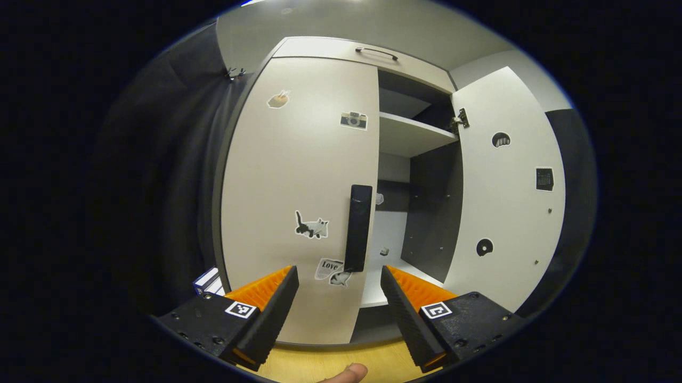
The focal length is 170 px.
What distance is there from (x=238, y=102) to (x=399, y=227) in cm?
64.5

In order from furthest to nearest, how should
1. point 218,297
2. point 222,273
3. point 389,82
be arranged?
point 389,82 → point 222,273 → point 218,297

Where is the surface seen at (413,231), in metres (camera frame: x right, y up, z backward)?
(0.252, -0.148, -0.537)

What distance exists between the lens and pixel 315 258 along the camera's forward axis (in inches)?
9.68

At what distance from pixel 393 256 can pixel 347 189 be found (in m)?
0.49

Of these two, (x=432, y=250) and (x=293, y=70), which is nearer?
(x=293, y=70)

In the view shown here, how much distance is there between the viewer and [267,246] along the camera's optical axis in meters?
0.23

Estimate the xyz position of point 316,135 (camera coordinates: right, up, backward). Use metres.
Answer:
(-0.037, 0.102, -0.249)

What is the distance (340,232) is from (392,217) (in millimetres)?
392

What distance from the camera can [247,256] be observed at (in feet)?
0.74

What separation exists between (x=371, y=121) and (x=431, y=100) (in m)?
0.31

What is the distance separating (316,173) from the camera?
0.25 meters

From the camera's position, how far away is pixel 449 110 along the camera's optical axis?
0.34m

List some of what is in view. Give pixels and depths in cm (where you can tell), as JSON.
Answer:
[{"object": "shelves", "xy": [410, 135], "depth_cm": 38.4}, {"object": "pale shoe cabinet", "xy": [367, 50]}, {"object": "black vertical handle", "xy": [358, 227], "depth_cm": 22.5}]

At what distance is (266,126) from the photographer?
23.4 centimetres

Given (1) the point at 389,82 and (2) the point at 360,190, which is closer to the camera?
(2) the point at 360,190

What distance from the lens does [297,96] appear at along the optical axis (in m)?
0.24

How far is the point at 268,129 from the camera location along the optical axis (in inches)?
9.26
